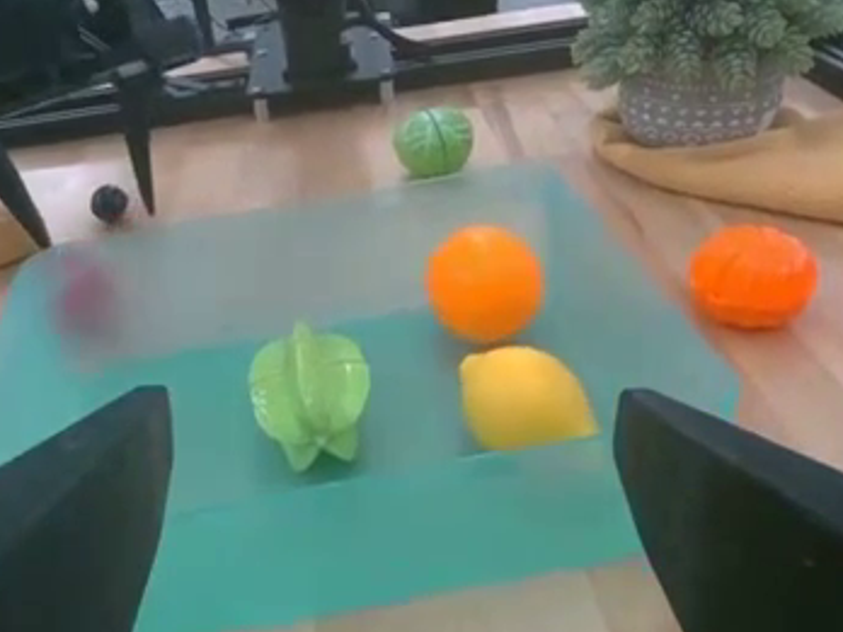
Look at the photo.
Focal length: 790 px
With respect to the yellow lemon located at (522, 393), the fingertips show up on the left side of the frame.
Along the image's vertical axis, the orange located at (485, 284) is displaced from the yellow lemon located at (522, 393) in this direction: up.
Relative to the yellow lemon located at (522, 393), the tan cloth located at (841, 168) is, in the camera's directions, 20.3 cm to the right, 10.6 cm up and 12.5 cm forward.
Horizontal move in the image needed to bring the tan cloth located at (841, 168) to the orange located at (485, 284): left.
